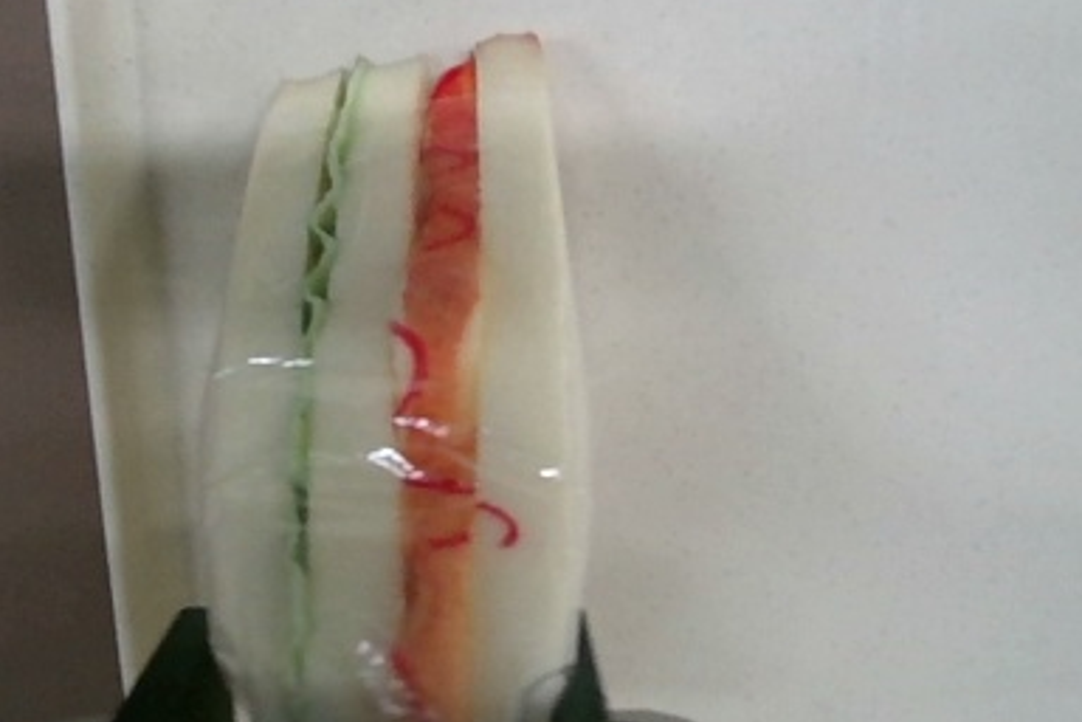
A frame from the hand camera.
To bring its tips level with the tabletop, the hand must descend 4.9 centimetres.
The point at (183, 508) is 0.0 centimetres above the tabletop.
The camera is 19.8 centimetres above the tabletop.
